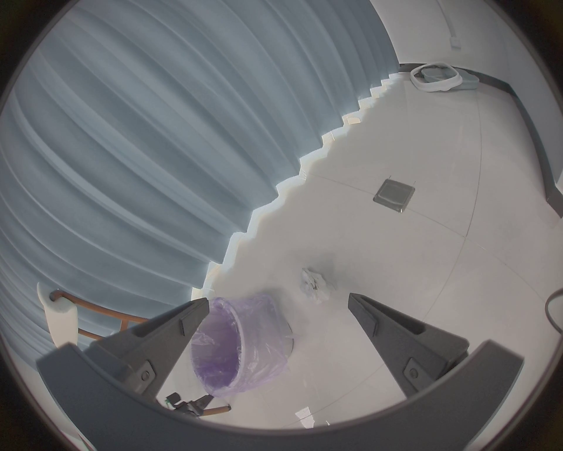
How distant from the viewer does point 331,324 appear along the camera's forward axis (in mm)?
380

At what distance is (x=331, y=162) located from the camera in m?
0.712

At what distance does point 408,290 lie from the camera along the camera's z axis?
0.307m

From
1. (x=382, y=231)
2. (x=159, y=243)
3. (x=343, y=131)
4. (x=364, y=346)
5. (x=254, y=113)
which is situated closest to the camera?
(x=364, y=346)

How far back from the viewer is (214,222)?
0.720m

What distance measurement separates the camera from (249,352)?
0.241 metres

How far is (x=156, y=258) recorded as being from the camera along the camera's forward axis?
22.70 inches

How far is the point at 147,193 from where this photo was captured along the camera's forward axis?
0.481 metres

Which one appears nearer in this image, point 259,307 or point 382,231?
point 259,307

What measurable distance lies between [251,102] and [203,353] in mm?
866

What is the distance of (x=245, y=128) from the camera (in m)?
0.557

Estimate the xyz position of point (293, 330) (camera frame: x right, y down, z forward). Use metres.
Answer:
(0.040, 0.336, 0.428)

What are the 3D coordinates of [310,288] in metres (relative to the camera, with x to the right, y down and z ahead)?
(0.086, 0.180, 0.411)

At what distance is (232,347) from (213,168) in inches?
26.22

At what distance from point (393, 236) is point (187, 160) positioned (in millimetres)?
793

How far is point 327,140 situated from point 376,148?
12.60 inches

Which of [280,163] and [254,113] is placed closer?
[254,113]

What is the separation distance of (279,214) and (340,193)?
1.003 feet

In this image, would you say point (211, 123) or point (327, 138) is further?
point (327, 138)

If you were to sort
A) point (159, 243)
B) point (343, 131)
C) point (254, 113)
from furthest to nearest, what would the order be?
1. point (343, 131)
2. point (159, 243)
3. point (254, 113)

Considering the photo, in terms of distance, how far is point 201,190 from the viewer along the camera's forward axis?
573 mm

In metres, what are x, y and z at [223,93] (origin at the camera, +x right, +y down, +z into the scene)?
(-0.221, -0.502, 0.439)

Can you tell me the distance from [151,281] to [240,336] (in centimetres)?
69.9
